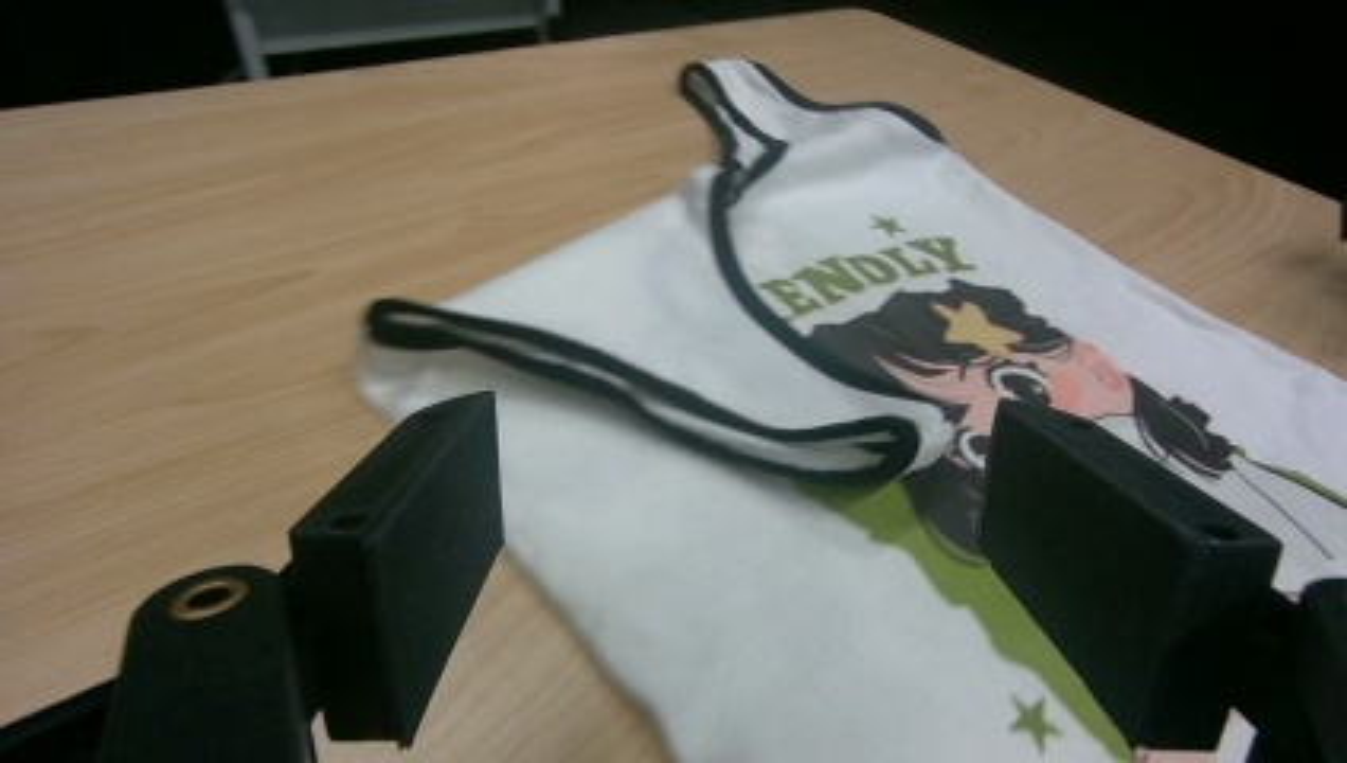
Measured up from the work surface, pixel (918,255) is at 0.0cm.
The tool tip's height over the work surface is 8.8cm.
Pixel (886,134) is 2.1cm above the work surface.
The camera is 17.0cm above the work surface.
